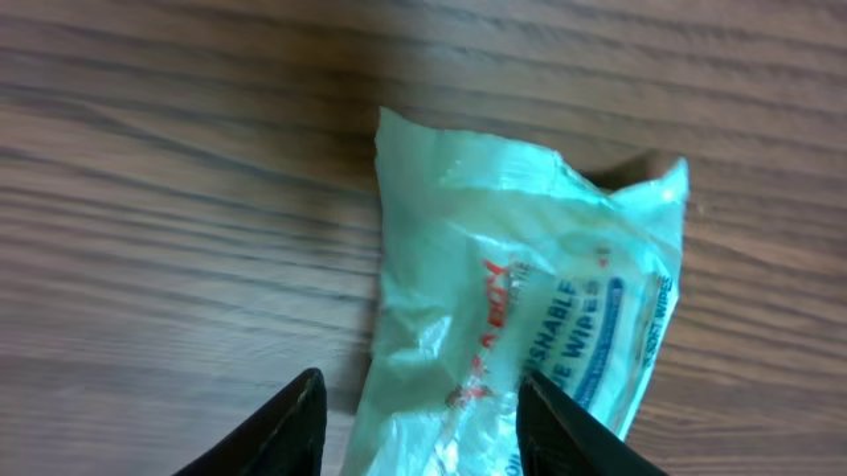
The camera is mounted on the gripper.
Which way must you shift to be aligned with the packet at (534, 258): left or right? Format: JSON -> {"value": "right"}
